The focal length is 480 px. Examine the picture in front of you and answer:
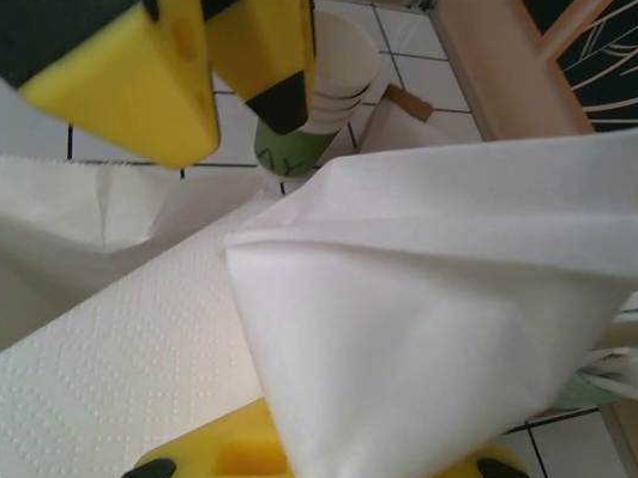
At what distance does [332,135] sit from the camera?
44.1cm

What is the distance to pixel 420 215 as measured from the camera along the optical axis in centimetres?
6.7

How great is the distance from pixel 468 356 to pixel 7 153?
46.6cm

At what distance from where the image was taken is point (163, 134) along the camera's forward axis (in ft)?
0.355

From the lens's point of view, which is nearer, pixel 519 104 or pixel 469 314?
pixel 469 314

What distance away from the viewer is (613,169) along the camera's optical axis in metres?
0.065

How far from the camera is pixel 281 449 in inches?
2.76

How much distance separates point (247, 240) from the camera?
72 millimetres

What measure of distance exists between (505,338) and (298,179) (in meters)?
0.443

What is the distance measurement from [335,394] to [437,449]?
0.046ft

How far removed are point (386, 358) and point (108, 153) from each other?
1.464 feet

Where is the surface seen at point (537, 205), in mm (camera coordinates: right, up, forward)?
(30, 5, 66)

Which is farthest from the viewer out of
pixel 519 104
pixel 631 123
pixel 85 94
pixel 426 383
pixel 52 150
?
pixel 519 104

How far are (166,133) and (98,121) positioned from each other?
0.047 ft

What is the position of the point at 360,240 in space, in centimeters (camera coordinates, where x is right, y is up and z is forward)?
(0.6, 0.0, 6.6)

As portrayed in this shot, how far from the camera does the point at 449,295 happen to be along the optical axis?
0.208ft

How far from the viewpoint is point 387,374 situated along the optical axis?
6.1 cm

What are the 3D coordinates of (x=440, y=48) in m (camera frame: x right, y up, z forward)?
(0.184, 0.288, 0.713)

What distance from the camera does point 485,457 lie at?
64 millimetres

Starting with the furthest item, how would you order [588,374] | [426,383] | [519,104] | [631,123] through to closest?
[519,104] > [631,123] > [588,374] > [426,383]

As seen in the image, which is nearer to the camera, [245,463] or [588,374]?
[245,463]
